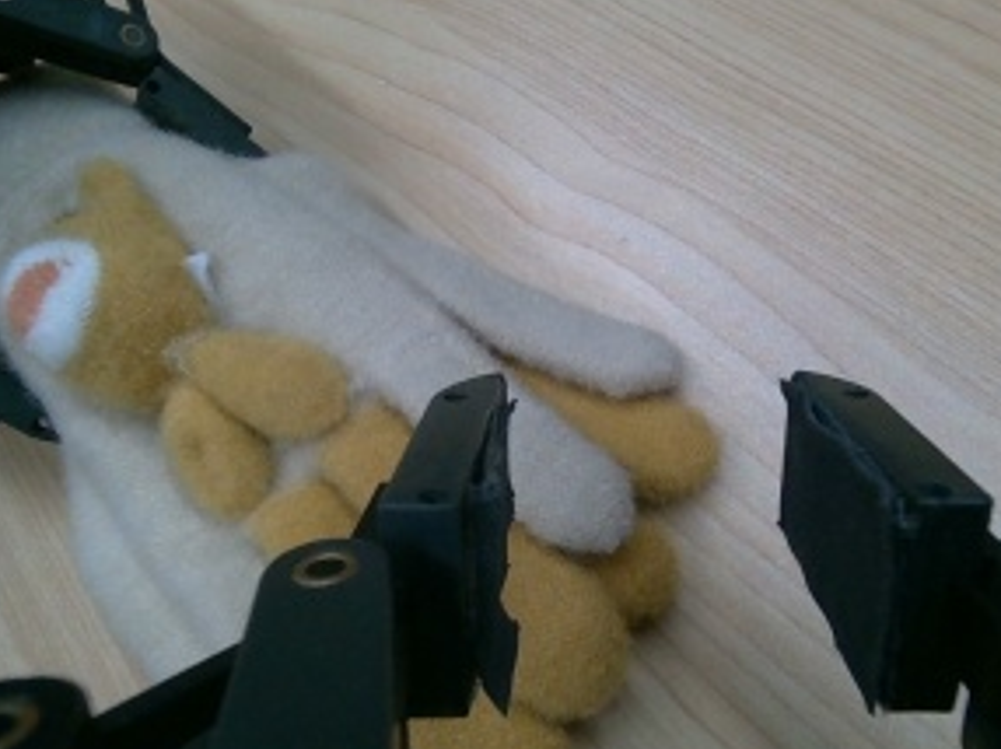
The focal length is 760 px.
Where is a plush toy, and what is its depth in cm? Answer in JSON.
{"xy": [232, 327], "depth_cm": 15.4}
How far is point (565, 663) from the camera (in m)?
0.13
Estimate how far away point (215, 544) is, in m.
0.14
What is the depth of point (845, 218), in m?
0.18
